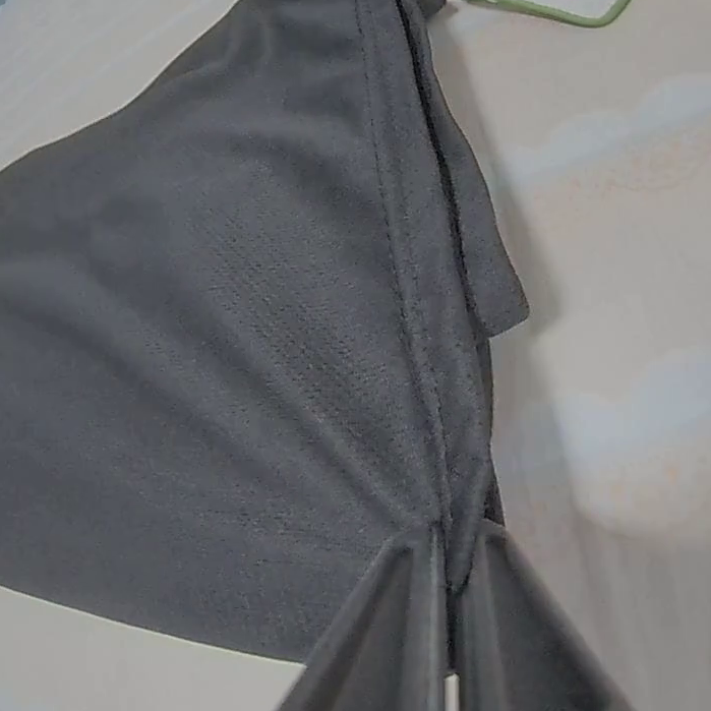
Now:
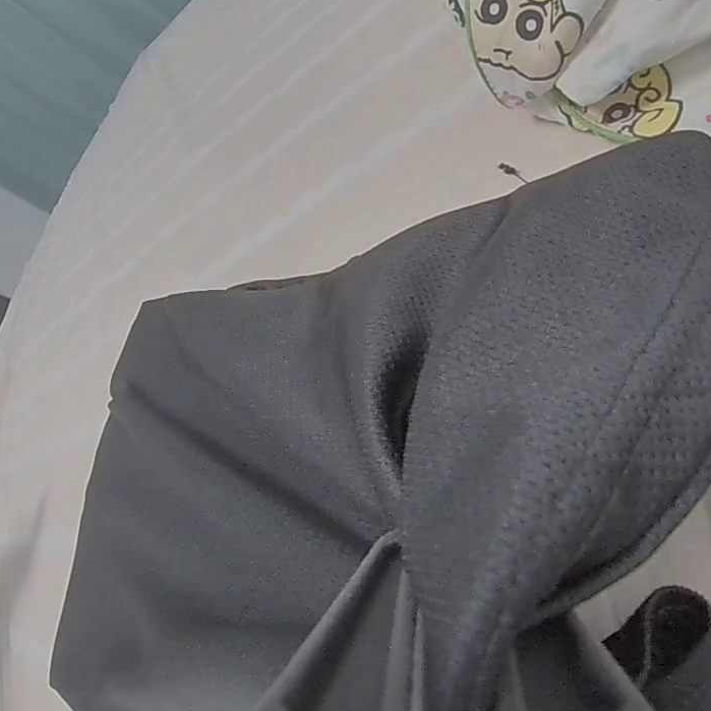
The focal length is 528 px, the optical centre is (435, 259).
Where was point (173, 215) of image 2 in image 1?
[62, 89]
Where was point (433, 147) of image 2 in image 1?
hidden
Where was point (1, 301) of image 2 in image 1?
out of view
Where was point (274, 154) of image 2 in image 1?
[170, 26]
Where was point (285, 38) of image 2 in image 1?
out of view
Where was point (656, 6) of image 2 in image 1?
out of view
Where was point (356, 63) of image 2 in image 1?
out of view
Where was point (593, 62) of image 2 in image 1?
out of view
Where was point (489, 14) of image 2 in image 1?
out of view
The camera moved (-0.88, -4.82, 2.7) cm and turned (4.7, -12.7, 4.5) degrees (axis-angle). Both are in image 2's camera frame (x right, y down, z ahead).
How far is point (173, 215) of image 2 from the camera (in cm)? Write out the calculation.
Same point in image 1: (62, 89)
Lens distortion: too large to triangulate
Estimated depth ≈ 40.3 cm
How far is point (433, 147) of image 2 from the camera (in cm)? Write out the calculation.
Same point in image 1: hidden, so can't triangulate
Estimated depth ≈ 22.5 cm
